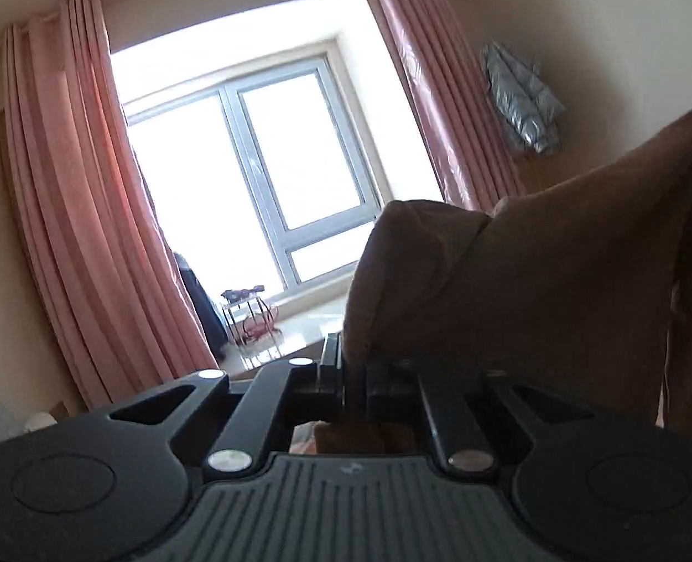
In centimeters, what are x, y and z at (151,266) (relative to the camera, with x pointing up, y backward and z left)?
(5.1, -171.8, 85.9)

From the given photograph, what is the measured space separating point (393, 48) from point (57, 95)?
6.245 feet

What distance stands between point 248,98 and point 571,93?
202.0 cm

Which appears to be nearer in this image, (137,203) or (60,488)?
(60,488)

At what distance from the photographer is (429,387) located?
9.1cm

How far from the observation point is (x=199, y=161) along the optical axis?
2401 millimetres

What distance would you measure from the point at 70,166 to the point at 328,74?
1777 mm

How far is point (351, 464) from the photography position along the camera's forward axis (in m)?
0.066

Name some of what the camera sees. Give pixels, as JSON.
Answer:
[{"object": "bright window", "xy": [271, 178]}, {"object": "brown garment", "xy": [553, 289]}]

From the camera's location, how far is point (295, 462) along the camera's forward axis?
2.63 inches

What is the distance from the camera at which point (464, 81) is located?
2176mm

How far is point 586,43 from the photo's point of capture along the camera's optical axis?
5.754 feet

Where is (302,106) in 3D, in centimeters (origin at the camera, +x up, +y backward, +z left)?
(114.4, -258.9, 29.0)

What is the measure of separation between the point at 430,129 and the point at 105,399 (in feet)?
7.440

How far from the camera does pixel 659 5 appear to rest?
4.023 feet

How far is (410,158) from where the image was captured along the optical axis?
248.7cm

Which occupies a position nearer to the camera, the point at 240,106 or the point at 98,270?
the point at 98,270

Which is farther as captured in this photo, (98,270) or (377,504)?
(98,270)
